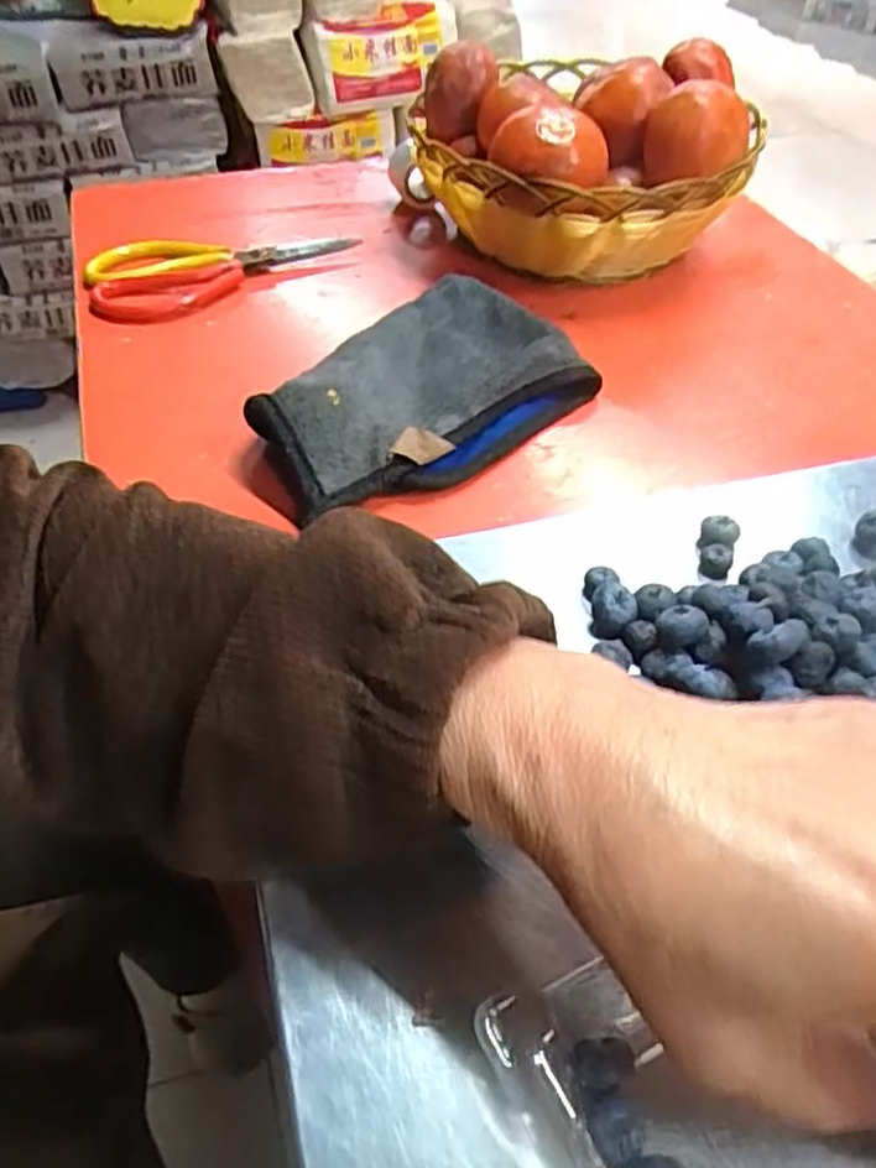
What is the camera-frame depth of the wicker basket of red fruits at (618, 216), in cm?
63.2
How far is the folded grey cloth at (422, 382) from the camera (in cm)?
51.3
